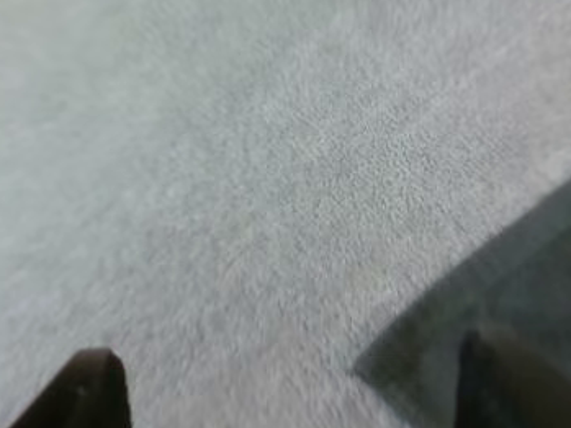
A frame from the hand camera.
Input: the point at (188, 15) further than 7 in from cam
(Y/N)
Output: Y
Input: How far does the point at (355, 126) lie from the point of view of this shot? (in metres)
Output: approximately 0.34 m
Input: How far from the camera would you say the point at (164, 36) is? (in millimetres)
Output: approximately 367 mm
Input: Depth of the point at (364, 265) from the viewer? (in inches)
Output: approximately 13 in
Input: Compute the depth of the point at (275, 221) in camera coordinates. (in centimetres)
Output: approximately 34 cm
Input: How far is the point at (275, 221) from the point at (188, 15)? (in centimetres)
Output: approximately 9 cm
